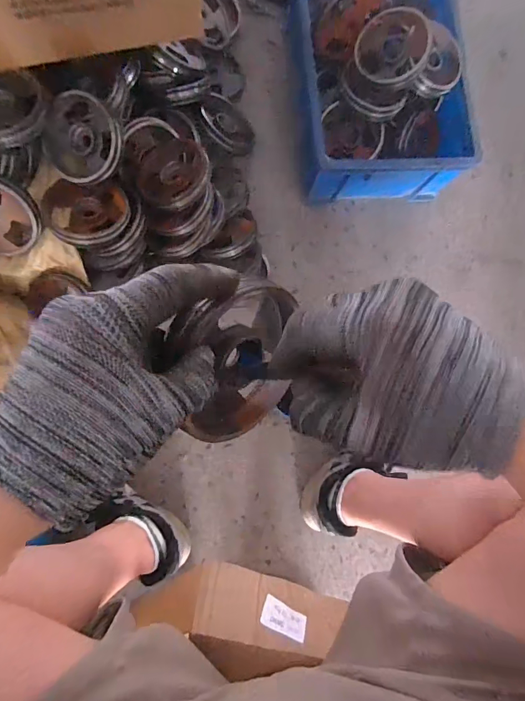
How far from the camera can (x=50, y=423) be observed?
16.5cm

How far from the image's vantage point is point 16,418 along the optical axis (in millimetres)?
165

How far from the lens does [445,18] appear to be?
69.3 centimetres

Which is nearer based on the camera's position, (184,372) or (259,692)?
(184,372)

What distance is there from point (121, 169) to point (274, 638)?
27.26 inches

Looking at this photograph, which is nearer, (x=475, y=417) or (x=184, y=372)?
(x=475, y=417)

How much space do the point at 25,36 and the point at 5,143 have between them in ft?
0.434

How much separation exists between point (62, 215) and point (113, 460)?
0.551 m

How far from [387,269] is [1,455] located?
74.2cm

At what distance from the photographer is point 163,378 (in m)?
0.193

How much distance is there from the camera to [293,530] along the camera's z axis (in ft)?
2.352

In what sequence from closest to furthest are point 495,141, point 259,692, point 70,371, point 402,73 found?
1. point 70,371
2. point 259,692
3. point 402,73
4. point 495,141

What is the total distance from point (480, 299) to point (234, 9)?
0.763 meters

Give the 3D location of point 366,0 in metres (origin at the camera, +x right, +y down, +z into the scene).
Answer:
(0.160, -0.541, 0.604)

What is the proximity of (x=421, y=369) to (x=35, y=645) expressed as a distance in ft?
1.102

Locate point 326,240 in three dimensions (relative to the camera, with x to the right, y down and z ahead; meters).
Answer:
(0.127, -0.216, 0.773)

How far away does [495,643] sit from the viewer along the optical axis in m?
0.319

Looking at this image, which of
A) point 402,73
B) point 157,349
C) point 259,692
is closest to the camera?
point 157,349

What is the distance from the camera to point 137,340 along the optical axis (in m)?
0.182

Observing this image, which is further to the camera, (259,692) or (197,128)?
(197,128)

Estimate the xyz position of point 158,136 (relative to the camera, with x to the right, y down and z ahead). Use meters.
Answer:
(-0.164, -0.337, 0.625)

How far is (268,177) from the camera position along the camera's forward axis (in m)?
0.784

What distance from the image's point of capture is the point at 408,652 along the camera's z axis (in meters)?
0.355
